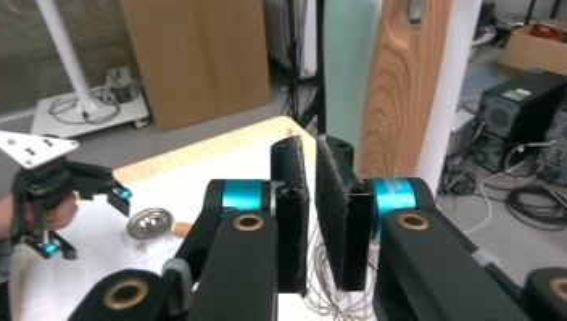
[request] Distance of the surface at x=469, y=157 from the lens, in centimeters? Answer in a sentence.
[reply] The camera sees the surface at x=469, y=157 at a depth of 165.6 cm.
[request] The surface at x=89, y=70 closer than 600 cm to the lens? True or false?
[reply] True.
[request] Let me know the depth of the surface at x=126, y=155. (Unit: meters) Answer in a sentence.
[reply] The z-distance from the camera to the surface at x=126, y=155 is 1.892 m.
